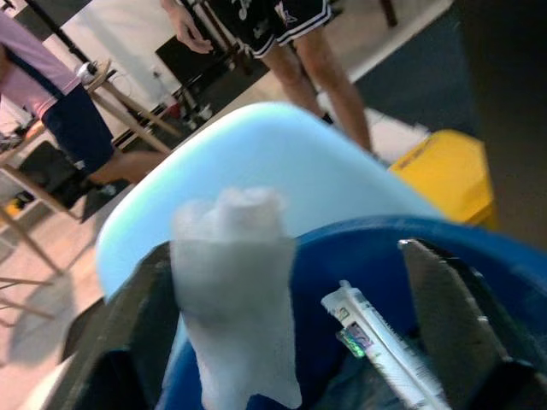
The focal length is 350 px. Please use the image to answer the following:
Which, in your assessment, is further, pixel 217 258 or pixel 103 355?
pixel 217 258

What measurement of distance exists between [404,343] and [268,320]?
0.703ft

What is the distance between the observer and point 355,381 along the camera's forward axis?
0.995 feet

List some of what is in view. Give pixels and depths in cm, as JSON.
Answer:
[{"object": "white crumpled tissue", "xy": [240, 317], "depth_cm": 9.6}, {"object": "small tube-like wrapper", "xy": [376, 350], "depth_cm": 26.6}]

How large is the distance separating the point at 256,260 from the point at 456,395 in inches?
2.17

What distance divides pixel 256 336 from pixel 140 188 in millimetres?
264

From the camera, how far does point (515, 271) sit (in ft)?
0.577

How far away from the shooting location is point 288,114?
0.996ft

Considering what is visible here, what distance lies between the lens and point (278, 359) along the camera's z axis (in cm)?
11.2

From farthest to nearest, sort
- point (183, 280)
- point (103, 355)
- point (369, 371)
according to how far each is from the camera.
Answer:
point (369, 371), point (183, 280), point (103, 355)

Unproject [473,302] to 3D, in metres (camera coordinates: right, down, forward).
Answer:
(0.043, 0.021, 0.073)

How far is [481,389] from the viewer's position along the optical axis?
69mm

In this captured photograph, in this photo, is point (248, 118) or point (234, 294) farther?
point (248, 118)

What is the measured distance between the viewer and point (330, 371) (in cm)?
32.4

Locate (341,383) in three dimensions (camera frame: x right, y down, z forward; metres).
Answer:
(0.062, 0.162, 0.313)

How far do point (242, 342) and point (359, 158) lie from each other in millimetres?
236

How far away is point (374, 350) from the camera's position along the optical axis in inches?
10.53

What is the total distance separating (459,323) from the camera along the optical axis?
77mm
